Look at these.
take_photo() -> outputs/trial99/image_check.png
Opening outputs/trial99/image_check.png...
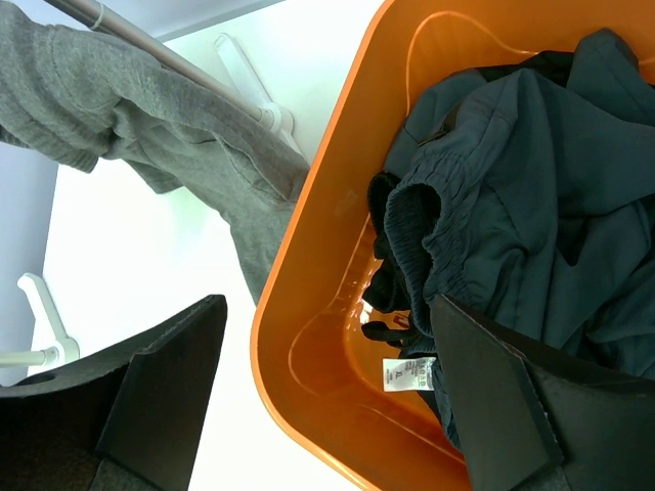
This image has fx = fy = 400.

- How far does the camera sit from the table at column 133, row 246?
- about 0.648 metres
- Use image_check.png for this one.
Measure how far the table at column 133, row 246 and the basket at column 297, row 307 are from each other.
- about 0.418 metres
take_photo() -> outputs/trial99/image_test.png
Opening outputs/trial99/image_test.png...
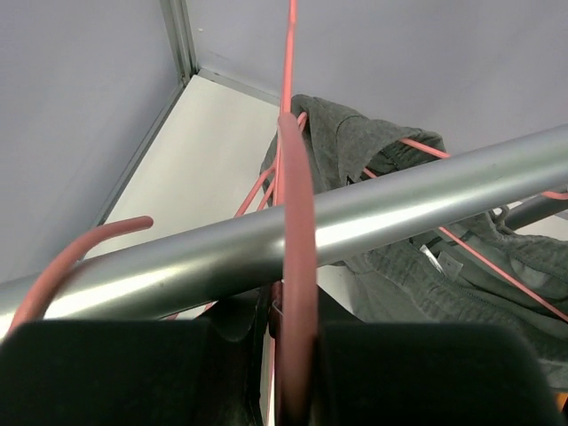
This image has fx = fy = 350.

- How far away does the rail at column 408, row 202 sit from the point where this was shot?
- about 0.101 metres
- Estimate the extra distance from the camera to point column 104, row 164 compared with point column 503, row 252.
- about 0.245 metres
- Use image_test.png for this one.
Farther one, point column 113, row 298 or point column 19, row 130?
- point column 19, row 130
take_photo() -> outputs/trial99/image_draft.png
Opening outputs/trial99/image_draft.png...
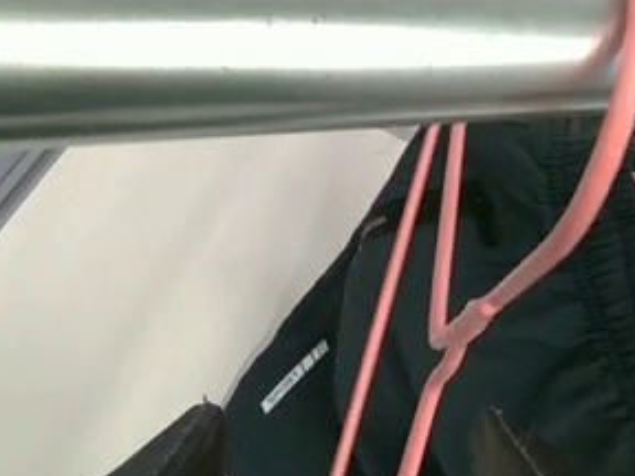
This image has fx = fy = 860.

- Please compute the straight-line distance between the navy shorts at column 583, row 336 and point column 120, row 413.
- about 0.340 metres
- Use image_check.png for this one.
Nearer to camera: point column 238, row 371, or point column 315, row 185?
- point column 315, row 185
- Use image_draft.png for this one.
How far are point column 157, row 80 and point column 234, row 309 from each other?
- about 0.549 metres
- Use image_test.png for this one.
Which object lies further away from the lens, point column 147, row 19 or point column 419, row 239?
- point column 147, row 19
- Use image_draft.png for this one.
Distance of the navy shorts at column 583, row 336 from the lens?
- about 0.352 metres
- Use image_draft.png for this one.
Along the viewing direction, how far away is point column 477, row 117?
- about 0.119 metres
